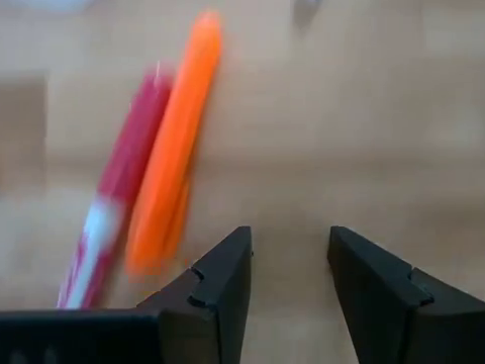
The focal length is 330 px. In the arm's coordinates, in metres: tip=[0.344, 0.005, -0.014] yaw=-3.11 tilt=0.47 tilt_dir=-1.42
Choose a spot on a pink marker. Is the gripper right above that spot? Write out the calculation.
Pink marker: at (110, 210)
Spot straight below the gripper: (294, 237)
Offset right in the image ~ -0.060 m
Offset up in the image ~ 0.009 m
Image right, in the arm's axes = (cos(yaw), sin(yaw)) = (cos(-3.11), sin(-3.11)) = (-1.000, -0.032)
Image up, in the arm's axes = (-sin(yaw), cos(yaw)) = (0.032, -1.000)
Move = offset right * image right + offset up * image up = -0.060 * (-1.000, -0.032) + 0.009 * (0.032, -1.000) = (0.060, -0.007) m
New position = tip + move = (0.344, 0.005) + (0.060, -0.007) = (0.404, -0.002) m
Length of the move = sqrt(0.060**2 + (-0.007)**2) = 0.060 m
Lined up (within 0.02 m)? 0.060 >= 0.02, so no
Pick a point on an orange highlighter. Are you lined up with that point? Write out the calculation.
Orange highlighter: at (158, 221)
Spot straight below the gripper: (294, 237)
Offset right in the image ~ -0.043 m
Offset up in the image ~ 0.005 m
Image right, in the arm's axes = (cos(yaw), sin(yaw)) = (cos(-3.11), sin(-3.11)) = (-1.000, -0.032)
Image up, in the arm's axes = (-sin(yaw), cos(yaw)) = (0.032, -1.000)
Move = offset right * image right + offset up * image up = -0.043 * (-1.000, -0.032) + 0.005 * (0.032, -1.000) = (0.043, -0.004) m
New position = tip + move = (0.344, 0.005) + (0.043, -0.004) = (0.387, 0.001) m
Length of the move = sqrt(0.043**2 + (-0.004)**2) = 0.043 m
Lined up (within 0.02 m)? 0.043 >= 0.02, so no
